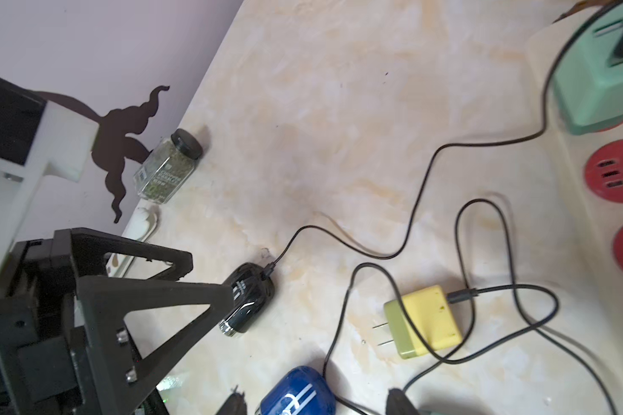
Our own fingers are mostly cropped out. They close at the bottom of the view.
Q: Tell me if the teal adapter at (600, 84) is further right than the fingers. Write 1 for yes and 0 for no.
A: 1
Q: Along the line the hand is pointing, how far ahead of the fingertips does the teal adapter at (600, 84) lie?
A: ~10.0 cm.
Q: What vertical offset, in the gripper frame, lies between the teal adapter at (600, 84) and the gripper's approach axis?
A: 9.1 cm up.
